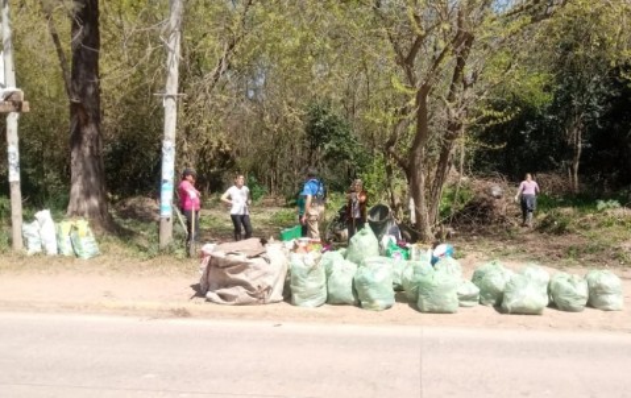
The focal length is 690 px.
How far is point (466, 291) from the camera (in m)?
8.656
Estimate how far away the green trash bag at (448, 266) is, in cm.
907.0
